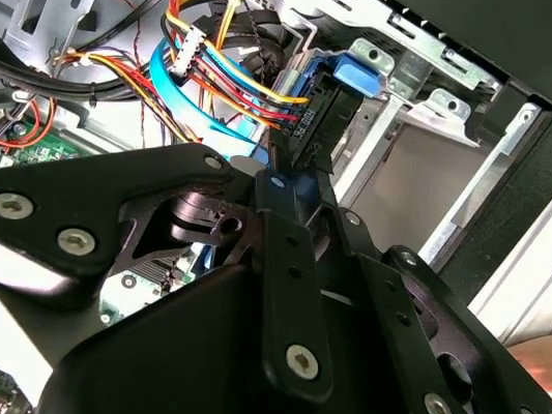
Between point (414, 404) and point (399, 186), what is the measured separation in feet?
0.661

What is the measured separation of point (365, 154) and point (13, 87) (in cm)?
22.4

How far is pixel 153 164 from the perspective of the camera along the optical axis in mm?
97

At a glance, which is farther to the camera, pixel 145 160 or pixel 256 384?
pixel 145 160

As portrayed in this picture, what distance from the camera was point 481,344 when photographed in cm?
9.9

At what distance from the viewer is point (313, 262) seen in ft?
0.298

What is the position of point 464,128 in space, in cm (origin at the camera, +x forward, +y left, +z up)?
(15.8, -7.3, 3.0)

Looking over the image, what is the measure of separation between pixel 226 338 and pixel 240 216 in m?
0.047

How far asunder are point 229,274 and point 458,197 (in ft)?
0.371

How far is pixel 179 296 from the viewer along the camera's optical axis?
76 mm

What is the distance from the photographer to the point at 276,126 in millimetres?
159

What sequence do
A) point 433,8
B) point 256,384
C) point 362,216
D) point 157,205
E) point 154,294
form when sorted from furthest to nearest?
point 154,294 > point 362,216 > point 433,8 > point 157,205 > point 256,384

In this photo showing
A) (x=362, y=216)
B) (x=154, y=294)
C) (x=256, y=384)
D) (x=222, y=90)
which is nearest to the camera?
(x=256, y=384)

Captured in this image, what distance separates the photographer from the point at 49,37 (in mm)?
232

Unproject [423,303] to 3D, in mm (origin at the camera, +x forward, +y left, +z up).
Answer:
(111, -39, -26)

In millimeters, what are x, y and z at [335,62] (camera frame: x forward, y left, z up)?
(153, -22, 55)

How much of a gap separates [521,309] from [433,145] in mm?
241

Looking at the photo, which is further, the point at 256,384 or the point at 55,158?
the point at 55,158

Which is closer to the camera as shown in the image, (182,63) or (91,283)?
(91,283)

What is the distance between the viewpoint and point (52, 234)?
66 millimetres

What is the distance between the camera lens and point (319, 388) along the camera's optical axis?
0.063m

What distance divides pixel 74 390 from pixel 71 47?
0.290 meters

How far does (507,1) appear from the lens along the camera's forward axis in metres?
0.130
